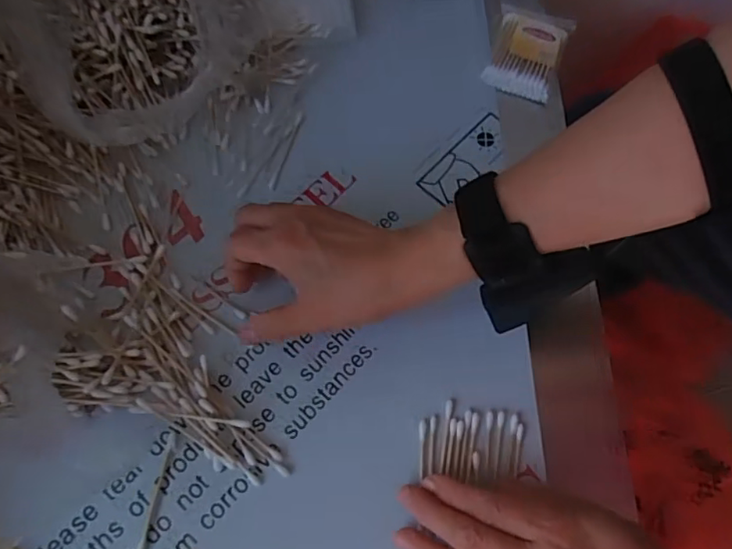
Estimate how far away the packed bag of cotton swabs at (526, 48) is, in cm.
49.0
